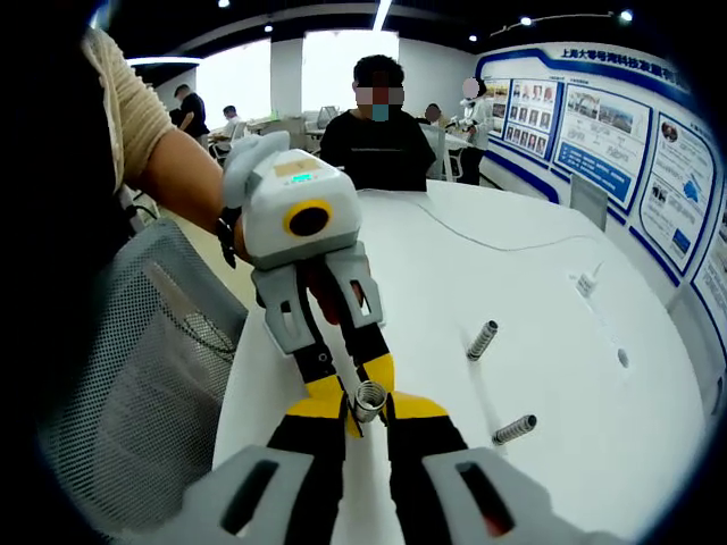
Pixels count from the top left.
What's the depth to the point at x=357, y=253?
a: 53.9 centimetres
b: 30.8 centimetres
c: 17.6 centimetres
c
What's the z-distance of the point at x=275, y=119 from the camera?
a: 493.4 centimetres
b: 340.2 centimetres
c: 234.5 centimetres
d: 715.6 centimetres
b
What's the distance to the point at x=258, y=128 from the camera position?
a: 576.6 centimetres
b: 346.6 centimetres
b
What is the true 3D distance from the point at x=502, y=360 to the point at x=526, y=231?
a: 18.1 centimetres
b: 27.5 centimetres
c: 41.8 centimetres
c
ok so the point at x=351, y=394 and the point at x=526, y=231, which one is further away from the camera in this shot
a: the point at x=526, y=231
b: the point at x=351, y=394
a
depth check: the point at x=502, y=360 beyond the point at x=295, y=416?
a: No
b: Yes
b
